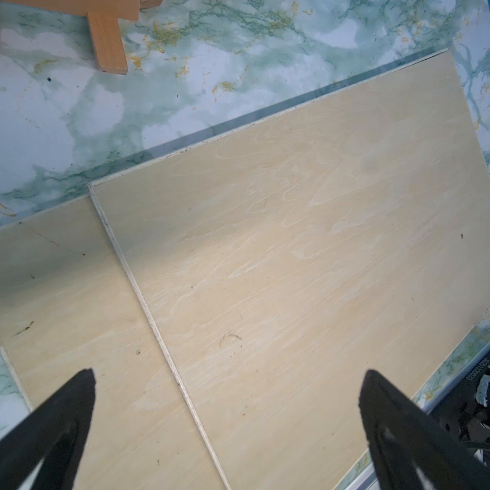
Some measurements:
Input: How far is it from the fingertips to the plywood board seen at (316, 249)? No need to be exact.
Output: 0.19 m.
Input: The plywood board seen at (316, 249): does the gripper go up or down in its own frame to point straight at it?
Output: Down.
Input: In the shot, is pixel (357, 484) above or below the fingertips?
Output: Below.
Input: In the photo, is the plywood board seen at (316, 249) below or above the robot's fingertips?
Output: Above.
